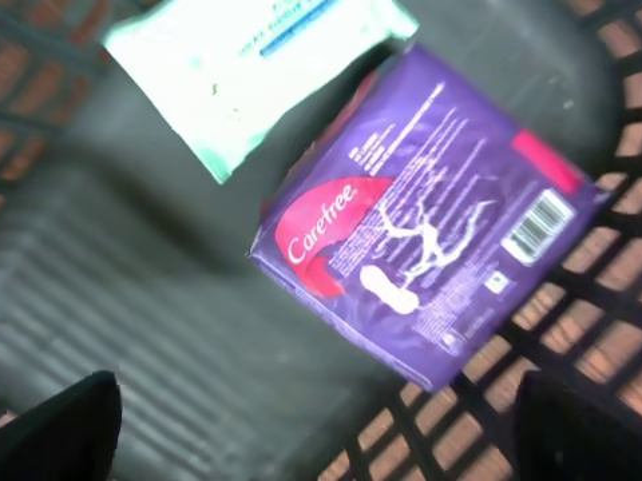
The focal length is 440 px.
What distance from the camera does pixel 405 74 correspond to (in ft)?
0.576

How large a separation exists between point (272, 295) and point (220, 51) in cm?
13.3

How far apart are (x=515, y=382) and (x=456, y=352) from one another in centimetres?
2.9

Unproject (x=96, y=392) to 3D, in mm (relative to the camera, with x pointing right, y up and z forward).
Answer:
(-45, -30, 84)

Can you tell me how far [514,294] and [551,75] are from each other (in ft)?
0.431

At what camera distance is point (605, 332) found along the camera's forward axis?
17.8 centimetres

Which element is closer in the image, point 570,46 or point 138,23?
point 138,23

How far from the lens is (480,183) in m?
0.182

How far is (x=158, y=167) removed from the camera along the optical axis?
234 mm

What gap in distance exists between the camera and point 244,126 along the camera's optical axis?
0.756 feet

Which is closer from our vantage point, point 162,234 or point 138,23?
point 138,23

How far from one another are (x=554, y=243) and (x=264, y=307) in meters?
0.153

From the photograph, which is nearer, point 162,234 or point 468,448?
point 468,448

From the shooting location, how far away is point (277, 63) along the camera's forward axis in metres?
0.218

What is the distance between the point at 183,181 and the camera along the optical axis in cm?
23.7

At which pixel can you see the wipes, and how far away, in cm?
(260,60), 21.6 cm

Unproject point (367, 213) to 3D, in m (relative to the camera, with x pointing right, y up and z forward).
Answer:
(0.019, 0.011, 0.183)

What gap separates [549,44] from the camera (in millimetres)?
235
